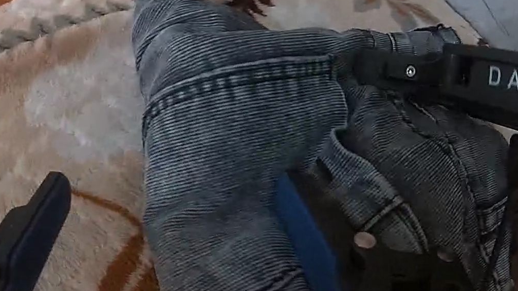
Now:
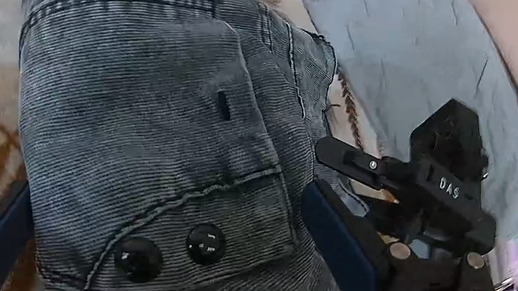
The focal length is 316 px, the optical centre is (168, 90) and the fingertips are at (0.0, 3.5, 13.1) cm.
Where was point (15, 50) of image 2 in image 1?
[137, 137]
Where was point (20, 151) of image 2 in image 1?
[150, 240]
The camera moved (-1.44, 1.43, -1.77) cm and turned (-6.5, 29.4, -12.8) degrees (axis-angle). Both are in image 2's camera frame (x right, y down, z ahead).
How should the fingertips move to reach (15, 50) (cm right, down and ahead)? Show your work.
In image 1: (137, 137)
Lens distortion: too large to triangulate
Depth ≈ 14.9 cm
Right of the camera ≈ -7.9 cm
Down from the camera ≈ -2.1 cm
Offset = (right, down, depth) − fingertips = (-7.9, -2.1, 14.9) − (0.0, 3.5, 13.1) = (-7.9, -5.6, 1.8) cm
Between the fingers? no
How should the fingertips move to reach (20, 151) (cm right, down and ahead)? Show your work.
In image 1: (150, 240)
Lens distortion: too large to triangulate
Depth ≈ 12.8 cm
Right of the camera ≈ -6.6 cm
Down from the camera ≈ 2.7 cm
Offset = (right, down, depth) − fingertips = (-6.6, 2.7, 12.8) − (0.0, 3.5, 13.1) = (-6.6, -0.8, -0.3) cm
Between the fingers? no
